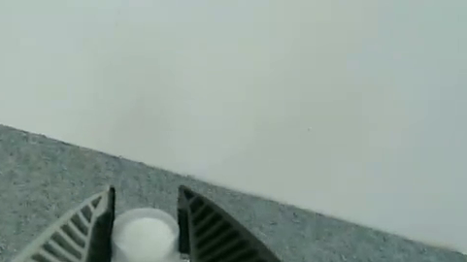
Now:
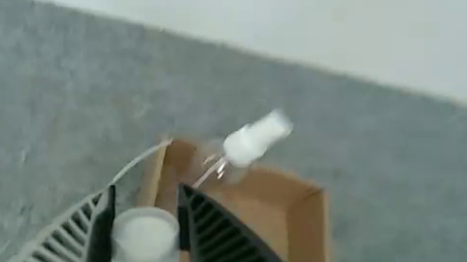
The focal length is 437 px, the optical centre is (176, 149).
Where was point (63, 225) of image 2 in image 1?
on the gripper
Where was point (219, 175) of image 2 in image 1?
out of view
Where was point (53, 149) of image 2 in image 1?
out of view
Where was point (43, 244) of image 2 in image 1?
on the gripper
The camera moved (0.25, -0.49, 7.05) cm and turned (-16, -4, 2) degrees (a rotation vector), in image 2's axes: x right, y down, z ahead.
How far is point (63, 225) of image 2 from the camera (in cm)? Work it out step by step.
In image 1: it moves with the camera, so can't triangulate
Estimated depth ≈ 11.3 cm
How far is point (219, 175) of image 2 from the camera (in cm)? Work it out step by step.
In image 1: out of view, so can't triangulate
Estimated depth ≈ 36.5 cm
